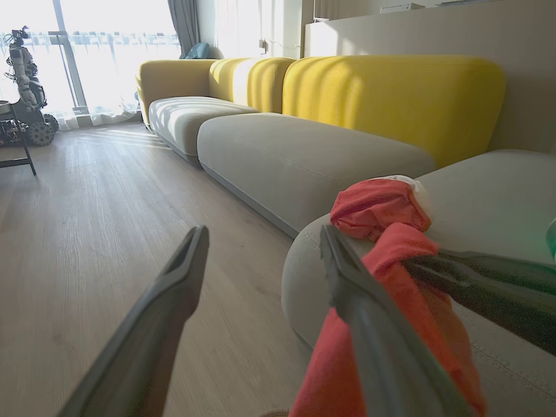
<question>How far from the camera would you say the point at <87, 260> is?</question>
<answer>40.5 inches</answer>
<question>Could you estimate how far the point at <494, 70> is from the camera?</question>
<answer>40.7 inches</answer>
<question>Tell me how far into the scene the point at <149, 251> sits, measured from the camera.</question>
<answer>42.4 inches</answer>
<question>What is the Euclidean distance between the point at <149, 251> and the point at <398, 216>?</question>
<answer>36.8 inches</answer>
<question>Let me know how far beyond the point at <398, 216> the point at <201, 361> sits along the viewing direction.</question>
<answer>8.8 inches</answer>
<question>Say the depth of the point at <51, 73>.</question>
<answer>111.0 inches</answer>
<question>What distance separates the point at <284, 82> from the camera?</question>
<answer>71.1 inches</answer>
